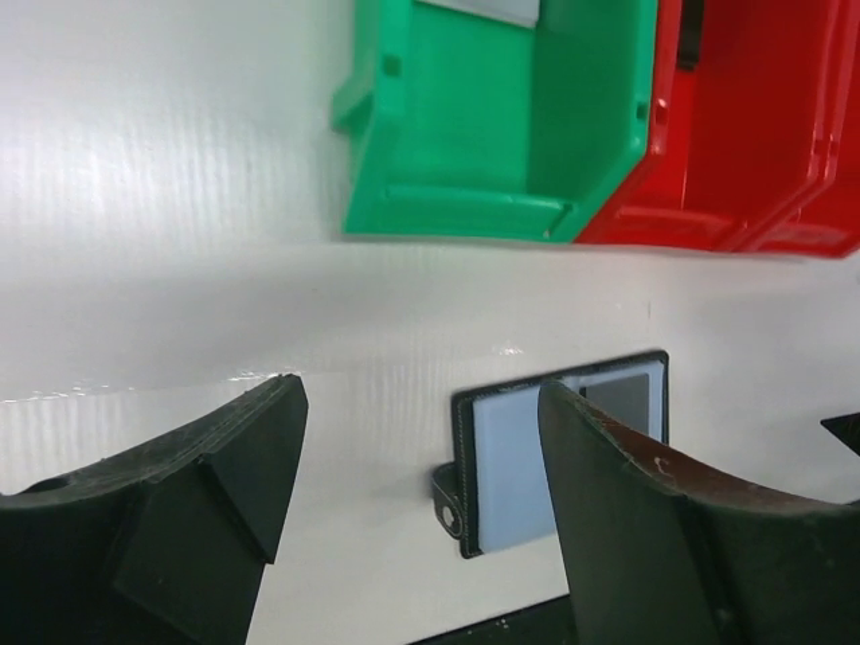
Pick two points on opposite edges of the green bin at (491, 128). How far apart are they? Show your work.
Physical size ≈ 13.5 cm
Edge pixels: (333, 121), (648, 121)
Apparent size = 648 - 333 = 315 px
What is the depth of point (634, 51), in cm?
21.3
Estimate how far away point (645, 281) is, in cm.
33.5
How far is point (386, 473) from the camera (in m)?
0.282
